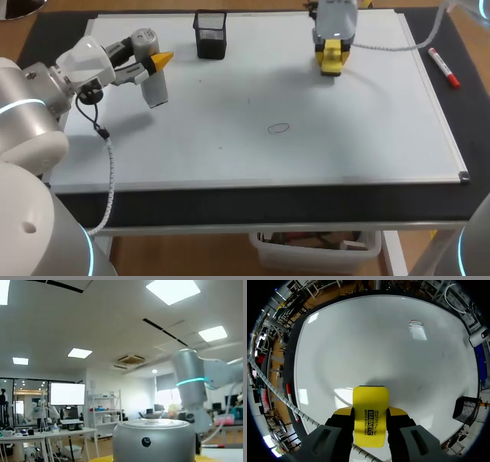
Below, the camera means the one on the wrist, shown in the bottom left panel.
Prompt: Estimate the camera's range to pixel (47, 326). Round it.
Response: 253 centimeters

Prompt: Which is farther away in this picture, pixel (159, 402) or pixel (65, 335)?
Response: Pixel (159, 402)

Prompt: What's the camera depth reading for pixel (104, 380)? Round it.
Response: 552 centimeters

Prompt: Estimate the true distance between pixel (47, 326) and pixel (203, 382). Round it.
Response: 297 centimeters

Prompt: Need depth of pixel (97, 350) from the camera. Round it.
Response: 391 centimeters

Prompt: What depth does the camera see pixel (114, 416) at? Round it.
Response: 505 centimeters

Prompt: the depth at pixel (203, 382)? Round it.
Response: 40 centimeters

